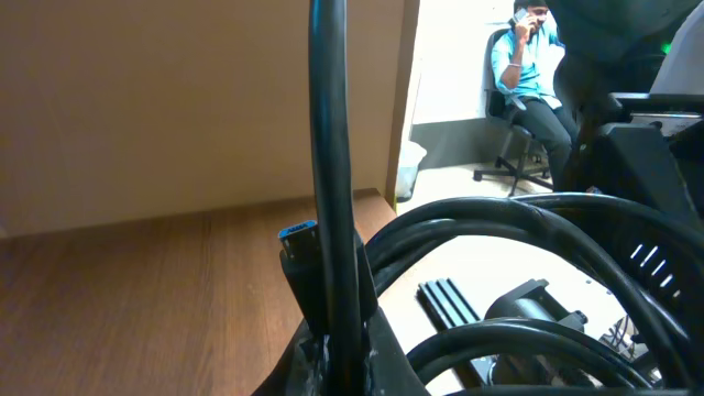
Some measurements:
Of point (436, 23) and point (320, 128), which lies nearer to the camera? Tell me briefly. That would be point (320, 128).
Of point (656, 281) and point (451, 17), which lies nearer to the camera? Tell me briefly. That would be point (656, 281).
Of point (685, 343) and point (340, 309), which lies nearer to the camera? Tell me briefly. That would be point (340, 309).
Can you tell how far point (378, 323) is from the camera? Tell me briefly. I'd estimate 8.1 cm.
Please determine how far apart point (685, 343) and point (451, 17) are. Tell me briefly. About 262.2 cm.
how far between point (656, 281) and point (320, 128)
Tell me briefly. approx 12.6 cm
